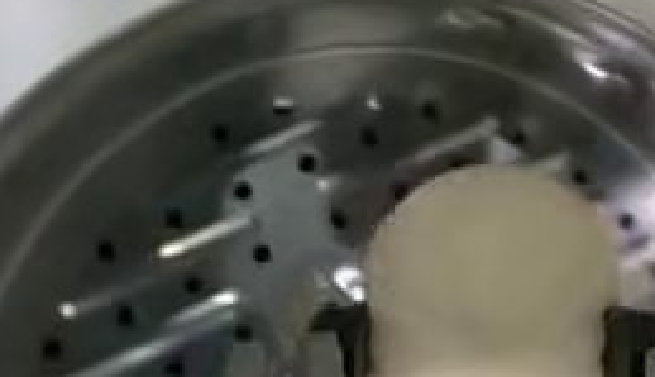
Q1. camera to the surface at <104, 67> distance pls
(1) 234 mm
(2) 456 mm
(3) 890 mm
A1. (1)

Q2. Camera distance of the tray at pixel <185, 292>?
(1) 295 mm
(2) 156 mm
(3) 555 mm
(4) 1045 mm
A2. (1)

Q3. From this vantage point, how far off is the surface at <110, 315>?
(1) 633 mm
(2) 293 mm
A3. (2)

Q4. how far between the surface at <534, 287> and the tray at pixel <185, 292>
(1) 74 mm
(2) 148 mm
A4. (2)

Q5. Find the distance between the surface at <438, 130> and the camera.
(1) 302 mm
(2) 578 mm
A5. (1)

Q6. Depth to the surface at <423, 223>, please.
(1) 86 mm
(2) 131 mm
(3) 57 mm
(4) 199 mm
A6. (4)

